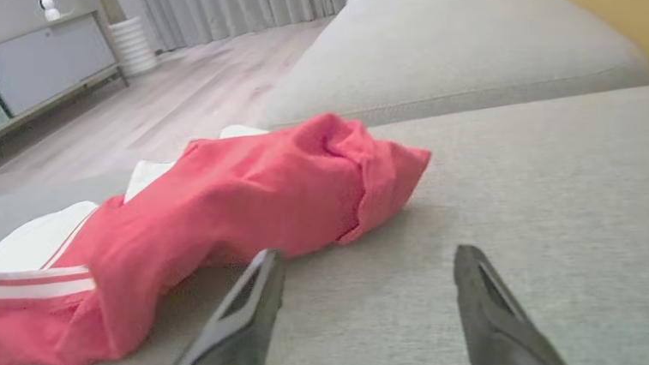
Q1. What's the range from the camera to the point at column 413, row 249?
A1. Approximately 21.8 centimetres.

Q2. Estimate depth: the point at column 409, row 30.
A2. That's 72.8 centimetres.

Q3. Of the point at column 566, row 186 and the white ribbed cylinder at column 132, row 44, is the latter farther from the camera? (yes/no)
A3. Yes.

Q4. Camera distance of the point at column 249, row 193?
A4. That's 19.7 centimetres.

Q5. Could you estimate how far the point at column 19, row 113 is from the camera?
A5. Roughly 224.2 centimetres from the viewpoint.

Q6. Is the point at column 72, row 2 out past 200 centimetres from the camera? (yes/no)
A6. Yes.

